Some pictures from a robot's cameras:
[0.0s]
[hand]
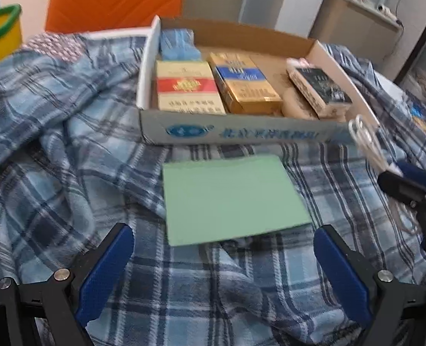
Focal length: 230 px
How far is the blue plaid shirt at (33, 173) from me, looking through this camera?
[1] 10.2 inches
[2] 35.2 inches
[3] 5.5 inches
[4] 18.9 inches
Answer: [3]
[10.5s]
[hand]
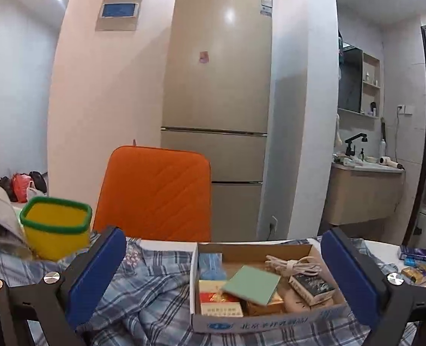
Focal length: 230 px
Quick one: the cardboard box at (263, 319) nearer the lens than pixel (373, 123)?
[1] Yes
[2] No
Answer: [1]
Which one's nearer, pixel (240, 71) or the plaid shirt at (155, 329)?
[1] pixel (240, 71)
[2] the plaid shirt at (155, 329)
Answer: [2]
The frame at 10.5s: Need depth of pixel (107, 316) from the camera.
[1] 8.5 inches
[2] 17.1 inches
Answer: [1]
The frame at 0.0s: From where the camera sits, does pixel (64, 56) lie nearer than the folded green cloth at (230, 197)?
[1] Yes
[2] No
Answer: [2]
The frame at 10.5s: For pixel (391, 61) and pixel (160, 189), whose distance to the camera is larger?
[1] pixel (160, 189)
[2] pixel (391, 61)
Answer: [2]
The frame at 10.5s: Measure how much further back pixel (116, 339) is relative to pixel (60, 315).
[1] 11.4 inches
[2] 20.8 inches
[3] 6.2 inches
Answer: [3]
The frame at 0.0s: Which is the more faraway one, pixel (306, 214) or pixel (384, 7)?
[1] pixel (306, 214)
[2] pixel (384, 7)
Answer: [2]
